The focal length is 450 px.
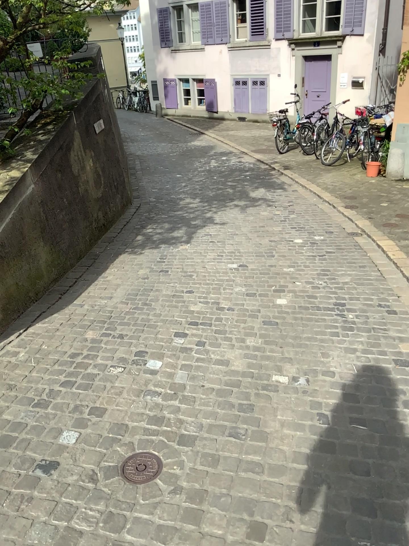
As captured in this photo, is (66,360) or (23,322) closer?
(66,360)

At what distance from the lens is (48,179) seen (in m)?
4.13

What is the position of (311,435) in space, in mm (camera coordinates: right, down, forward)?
(518, 810, 2182)

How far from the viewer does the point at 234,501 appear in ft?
5.98

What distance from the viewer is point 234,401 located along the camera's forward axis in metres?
2.44

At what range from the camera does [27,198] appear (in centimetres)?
362

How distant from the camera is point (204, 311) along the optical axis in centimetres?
348

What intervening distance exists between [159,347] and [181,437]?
0.85m

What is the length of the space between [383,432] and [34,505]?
160 centimetres

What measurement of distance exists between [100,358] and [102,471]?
0.94m

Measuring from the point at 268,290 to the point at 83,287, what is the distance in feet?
5.25

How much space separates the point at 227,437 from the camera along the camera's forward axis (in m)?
2.17

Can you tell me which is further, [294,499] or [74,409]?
[74,409]

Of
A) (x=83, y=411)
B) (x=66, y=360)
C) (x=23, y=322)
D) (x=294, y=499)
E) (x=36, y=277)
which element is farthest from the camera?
(x=36, y=277)

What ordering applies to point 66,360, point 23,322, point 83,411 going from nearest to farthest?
point 83,411
point 66,360
point 23,322

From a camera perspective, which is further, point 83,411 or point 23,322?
point 23,322

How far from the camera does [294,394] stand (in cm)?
249

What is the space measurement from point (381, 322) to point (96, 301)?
2.21 metres

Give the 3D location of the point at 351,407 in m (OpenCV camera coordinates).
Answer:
(0.78, 0.74, 2.38)

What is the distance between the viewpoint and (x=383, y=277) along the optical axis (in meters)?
4.16

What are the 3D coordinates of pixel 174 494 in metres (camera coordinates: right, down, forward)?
(-0.12, 0.93, 1.85)

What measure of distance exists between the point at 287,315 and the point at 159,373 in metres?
1.17

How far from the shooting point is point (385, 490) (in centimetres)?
187
